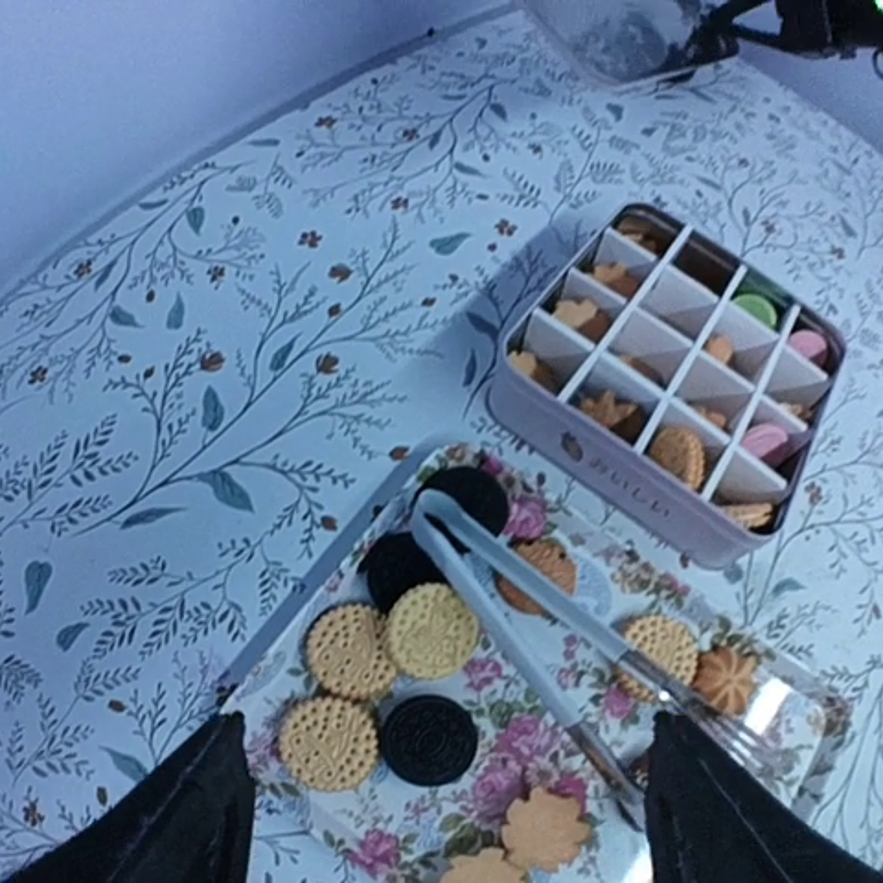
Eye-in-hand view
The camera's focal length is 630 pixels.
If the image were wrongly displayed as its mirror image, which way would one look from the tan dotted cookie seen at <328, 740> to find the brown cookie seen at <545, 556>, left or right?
Left.
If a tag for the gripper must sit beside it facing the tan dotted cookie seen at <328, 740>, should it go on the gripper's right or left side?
Left.
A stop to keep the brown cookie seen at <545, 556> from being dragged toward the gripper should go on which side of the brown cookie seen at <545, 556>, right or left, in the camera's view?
Left.
